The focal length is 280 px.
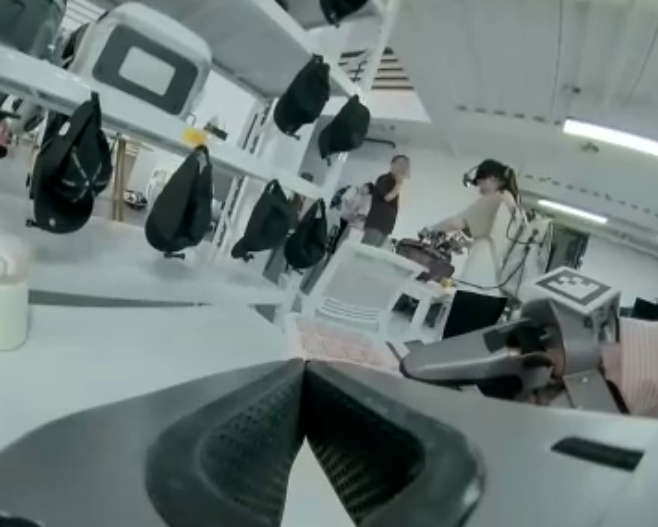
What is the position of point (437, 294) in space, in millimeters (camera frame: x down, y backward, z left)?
(191, -1627, -638)

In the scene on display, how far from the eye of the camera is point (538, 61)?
1.83m

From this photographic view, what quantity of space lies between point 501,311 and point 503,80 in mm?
2488

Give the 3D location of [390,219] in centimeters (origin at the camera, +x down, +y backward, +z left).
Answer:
(-48.0, -303.4, -68.6)

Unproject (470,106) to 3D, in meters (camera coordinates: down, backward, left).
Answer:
(-1.925, -3.040, -1.833)

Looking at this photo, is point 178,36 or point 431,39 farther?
point 431,39

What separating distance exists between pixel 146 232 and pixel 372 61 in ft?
3.47

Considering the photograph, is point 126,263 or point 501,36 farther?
point 501,36

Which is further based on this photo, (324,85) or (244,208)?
(244,208)

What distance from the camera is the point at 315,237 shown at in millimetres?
1036

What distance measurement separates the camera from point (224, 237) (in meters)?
1.43

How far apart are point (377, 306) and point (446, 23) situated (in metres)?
2.45

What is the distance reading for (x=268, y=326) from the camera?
0.64m

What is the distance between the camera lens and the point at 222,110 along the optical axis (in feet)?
10.92

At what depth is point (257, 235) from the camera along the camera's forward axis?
75.4cm

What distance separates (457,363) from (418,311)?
1460mm

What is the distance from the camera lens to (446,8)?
1.68 m

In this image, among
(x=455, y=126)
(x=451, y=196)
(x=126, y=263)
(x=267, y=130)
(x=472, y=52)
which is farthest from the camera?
(x=451, y=196)

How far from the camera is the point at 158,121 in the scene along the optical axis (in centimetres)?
48.6

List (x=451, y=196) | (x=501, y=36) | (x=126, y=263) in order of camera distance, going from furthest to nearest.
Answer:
(x=451, y=196) > (x=501, y=36) > (x=126, y=263)

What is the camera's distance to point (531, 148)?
3.36 metres

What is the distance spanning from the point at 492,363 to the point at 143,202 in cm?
383.0

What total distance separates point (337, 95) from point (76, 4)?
2386mm
